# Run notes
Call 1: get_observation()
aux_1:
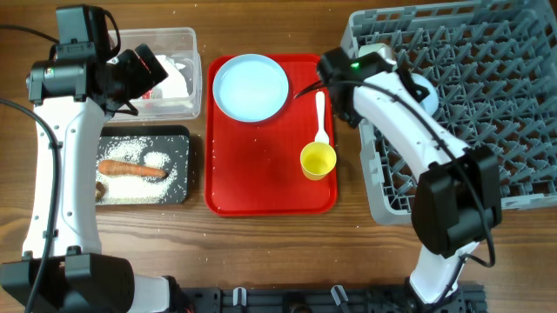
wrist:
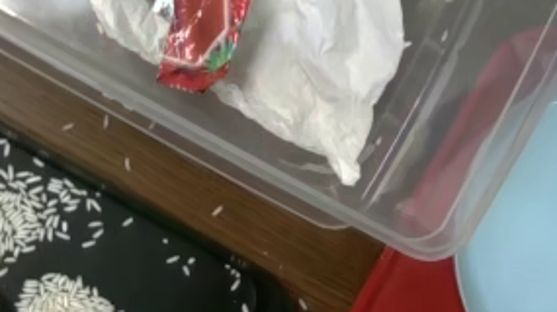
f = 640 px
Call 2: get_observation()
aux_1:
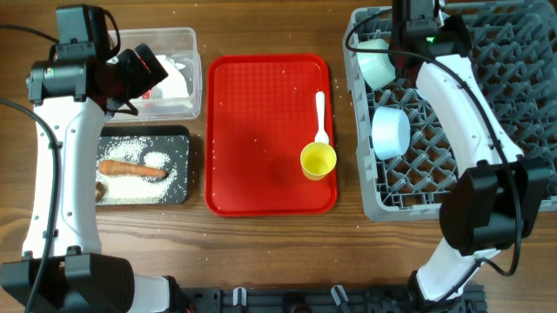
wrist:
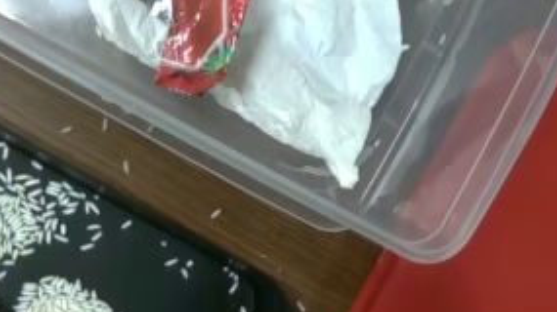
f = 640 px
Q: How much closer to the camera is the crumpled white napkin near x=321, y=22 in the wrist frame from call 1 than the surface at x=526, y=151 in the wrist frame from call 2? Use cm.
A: 5.2 cm
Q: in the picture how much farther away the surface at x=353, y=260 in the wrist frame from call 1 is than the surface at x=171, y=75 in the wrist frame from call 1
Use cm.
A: Approx. 5.3 cm
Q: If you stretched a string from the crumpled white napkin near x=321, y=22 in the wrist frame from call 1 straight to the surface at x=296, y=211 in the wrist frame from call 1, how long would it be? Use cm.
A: Approx. 9.7 cm
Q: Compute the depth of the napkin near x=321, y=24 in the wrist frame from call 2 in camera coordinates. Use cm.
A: Approx. 30.2 cm
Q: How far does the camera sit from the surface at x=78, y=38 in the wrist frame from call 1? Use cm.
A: Approx. 30.7 cm
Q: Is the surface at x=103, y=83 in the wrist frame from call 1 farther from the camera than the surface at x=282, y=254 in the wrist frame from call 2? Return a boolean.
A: False
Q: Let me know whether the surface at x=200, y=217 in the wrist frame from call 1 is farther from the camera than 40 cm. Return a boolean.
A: False
